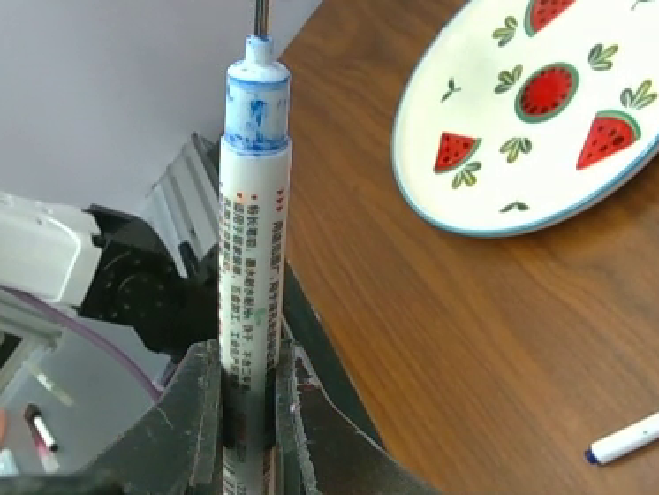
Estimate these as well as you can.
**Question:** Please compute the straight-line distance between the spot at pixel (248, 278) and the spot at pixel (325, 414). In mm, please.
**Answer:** 28 mm

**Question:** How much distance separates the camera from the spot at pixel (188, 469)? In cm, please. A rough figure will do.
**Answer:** 8 cm

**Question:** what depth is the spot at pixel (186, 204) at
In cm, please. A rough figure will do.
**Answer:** 74 cm

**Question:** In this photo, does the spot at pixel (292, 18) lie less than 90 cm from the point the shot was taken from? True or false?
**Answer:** True

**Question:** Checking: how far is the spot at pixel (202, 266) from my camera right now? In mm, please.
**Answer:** 640 mm

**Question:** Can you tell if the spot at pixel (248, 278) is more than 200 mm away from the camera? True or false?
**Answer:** False

